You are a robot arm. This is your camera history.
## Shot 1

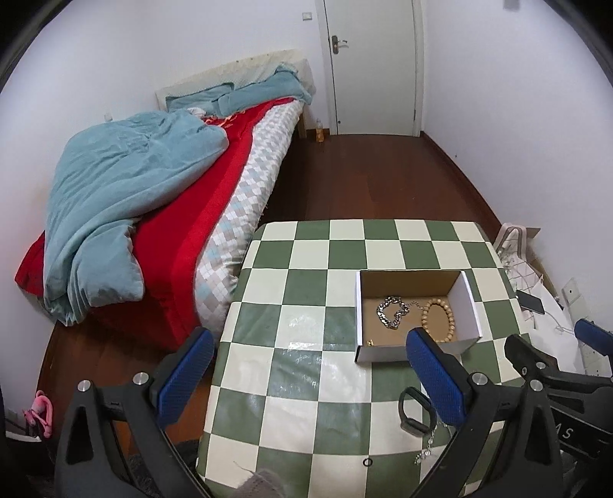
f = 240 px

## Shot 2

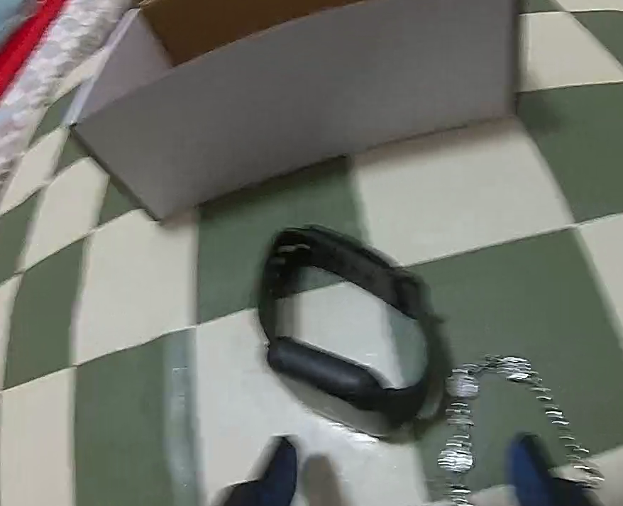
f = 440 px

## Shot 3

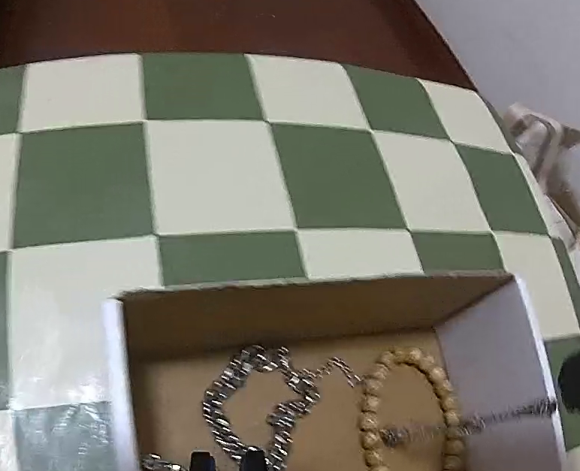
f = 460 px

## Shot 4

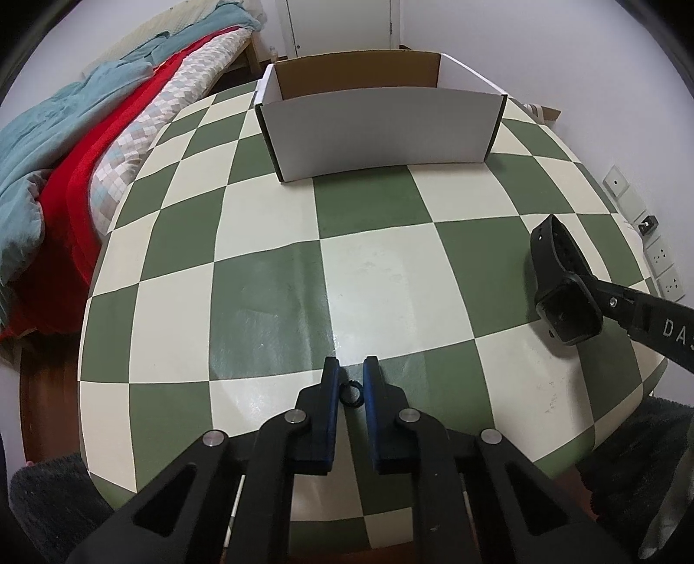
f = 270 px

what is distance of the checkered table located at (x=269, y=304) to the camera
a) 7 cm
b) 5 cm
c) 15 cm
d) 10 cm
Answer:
c
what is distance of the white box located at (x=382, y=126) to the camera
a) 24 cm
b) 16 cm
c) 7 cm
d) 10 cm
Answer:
b
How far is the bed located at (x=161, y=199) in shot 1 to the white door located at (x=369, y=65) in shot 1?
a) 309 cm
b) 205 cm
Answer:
b
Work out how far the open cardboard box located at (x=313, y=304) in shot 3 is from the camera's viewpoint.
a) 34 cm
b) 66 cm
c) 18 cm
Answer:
c
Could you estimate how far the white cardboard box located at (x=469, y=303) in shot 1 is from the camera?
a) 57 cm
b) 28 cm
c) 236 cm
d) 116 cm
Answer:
b
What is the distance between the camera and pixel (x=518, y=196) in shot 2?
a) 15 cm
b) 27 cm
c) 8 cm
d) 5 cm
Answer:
a
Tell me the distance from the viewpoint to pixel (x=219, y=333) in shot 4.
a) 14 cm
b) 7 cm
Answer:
a
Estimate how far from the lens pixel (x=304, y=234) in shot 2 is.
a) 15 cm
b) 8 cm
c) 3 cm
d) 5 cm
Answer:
a
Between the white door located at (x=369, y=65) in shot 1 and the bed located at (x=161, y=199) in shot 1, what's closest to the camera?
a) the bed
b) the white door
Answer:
a
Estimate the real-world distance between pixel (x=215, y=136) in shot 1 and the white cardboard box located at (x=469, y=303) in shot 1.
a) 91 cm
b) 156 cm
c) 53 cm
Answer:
a
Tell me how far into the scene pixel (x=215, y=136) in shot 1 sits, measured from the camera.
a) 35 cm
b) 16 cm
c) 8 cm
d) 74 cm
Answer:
d
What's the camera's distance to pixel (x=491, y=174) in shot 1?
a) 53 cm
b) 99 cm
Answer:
b
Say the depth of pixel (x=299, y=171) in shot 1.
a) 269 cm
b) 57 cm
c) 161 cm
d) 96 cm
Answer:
c
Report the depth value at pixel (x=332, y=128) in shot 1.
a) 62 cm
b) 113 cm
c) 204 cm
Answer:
c
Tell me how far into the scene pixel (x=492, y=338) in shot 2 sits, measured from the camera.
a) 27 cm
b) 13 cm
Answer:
b
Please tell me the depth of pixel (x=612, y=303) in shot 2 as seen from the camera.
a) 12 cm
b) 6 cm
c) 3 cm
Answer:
a
